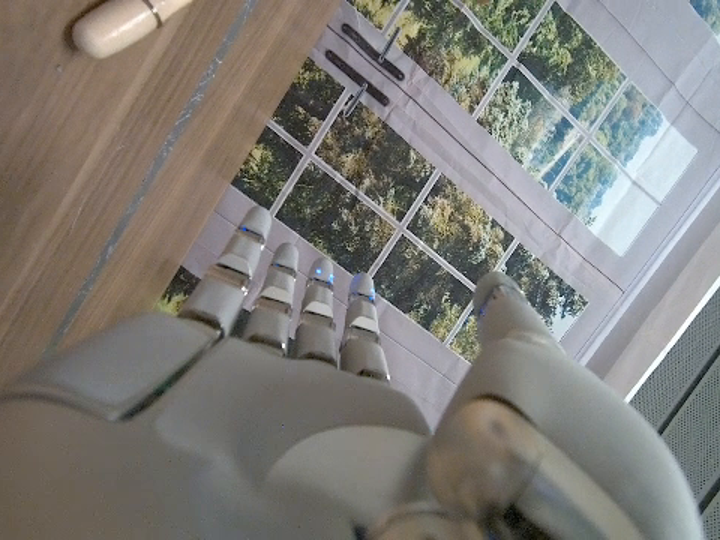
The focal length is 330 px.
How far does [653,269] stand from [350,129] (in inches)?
26.61

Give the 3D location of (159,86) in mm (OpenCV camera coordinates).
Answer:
(-165, -140, 282)

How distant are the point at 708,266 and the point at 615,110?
36.2cm

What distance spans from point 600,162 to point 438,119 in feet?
1.11

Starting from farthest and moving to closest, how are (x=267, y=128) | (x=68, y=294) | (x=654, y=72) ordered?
(x=654, y=72) > (x=267, y=128) > (x=68, y=294)

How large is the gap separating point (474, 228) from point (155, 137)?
0.52 meters

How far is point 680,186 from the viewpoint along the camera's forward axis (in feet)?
2.21

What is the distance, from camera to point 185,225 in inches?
20.33

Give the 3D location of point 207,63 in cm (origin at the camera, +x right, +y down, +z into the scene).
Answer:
(-15.0, -18.8, 33.8)

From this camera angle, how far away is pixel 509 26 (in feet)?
1.96

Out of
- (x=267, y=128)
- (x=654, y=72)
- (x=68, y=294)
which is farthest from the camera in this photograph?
(x=654, y=72)

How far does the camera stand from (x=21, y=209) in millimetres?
212

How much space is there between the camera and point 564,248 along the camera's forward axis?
66.2cm

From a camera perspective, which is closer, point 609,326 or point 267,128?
point 267,128

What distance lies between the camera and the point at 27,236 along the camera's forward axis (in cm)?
22.8

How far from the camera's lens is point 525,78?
610 mm

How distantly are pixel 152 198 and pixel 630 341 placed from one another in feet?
2.96

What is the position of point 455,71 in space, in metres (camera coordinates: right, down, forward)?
(0.167, -0.320, 0.590)

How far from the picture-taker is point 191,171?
434mm

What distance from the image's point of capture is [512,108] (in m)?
0.61

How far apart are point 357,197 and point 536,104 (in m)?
0.37

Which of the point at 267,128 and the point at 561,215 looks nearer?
the point at 267,128

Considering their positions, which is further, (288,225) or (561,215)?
(561,215)
